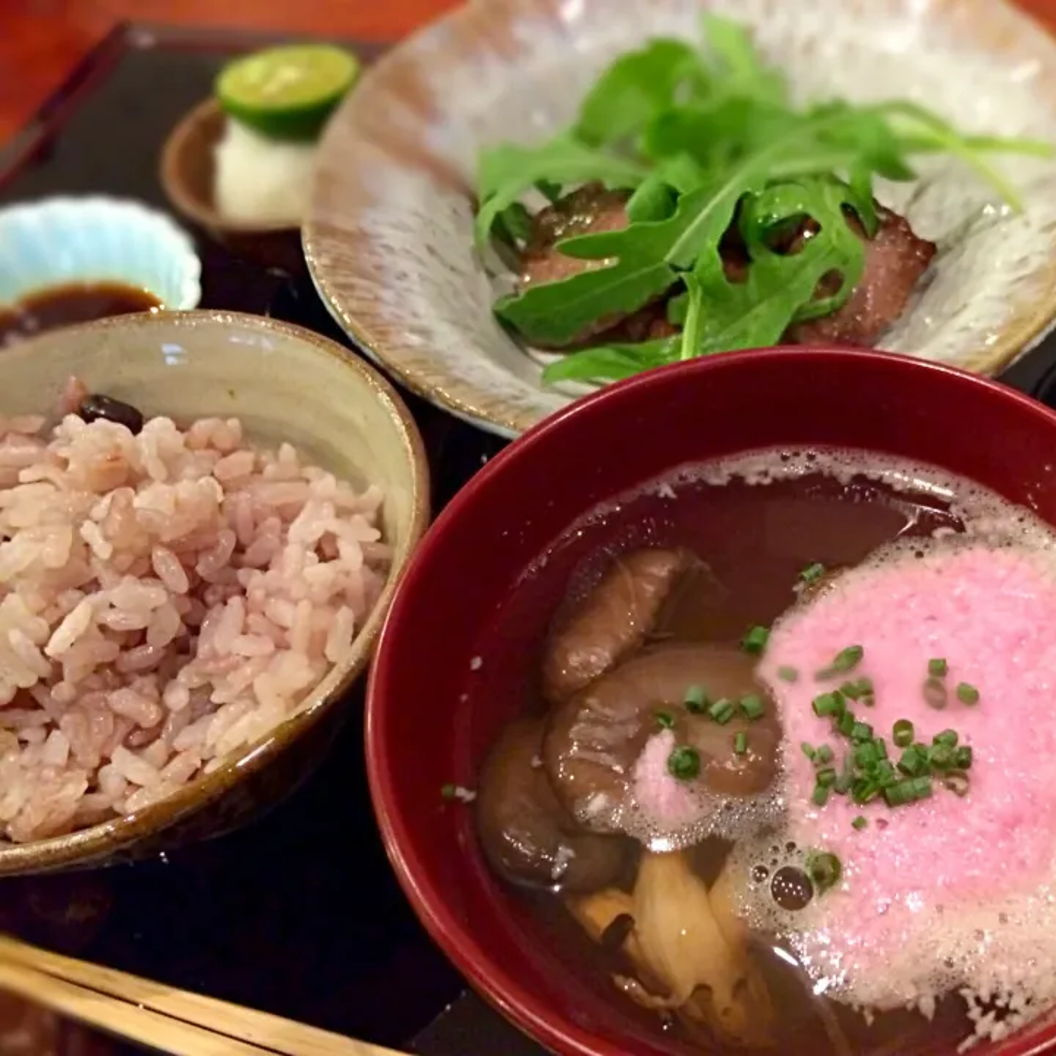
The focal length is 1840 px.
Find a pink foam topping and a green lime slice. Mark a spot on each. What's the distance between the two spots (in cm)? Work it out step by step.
Pink foam topping: at (1002, 728), depth: about 28.6 cm
Green lime slice: at (286, 88), depth: about 42.2 cm
Offset in the image plane: about 19.4 cm
Depth offset = 42.2 - 28.6 = 13.6 cm
Distance = sqrt(offset in the image plane^2 + depth offset^2) = sqrt(19.4^2 + 13.6^2) = 23.7 cm
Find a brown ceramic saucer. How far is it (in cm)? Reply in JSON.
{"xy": [198, 194], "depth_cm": 42.7}
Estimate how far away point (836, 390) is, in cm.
30.8
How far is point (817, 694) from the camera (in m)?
0.293
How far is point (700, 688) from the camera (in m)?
0.292
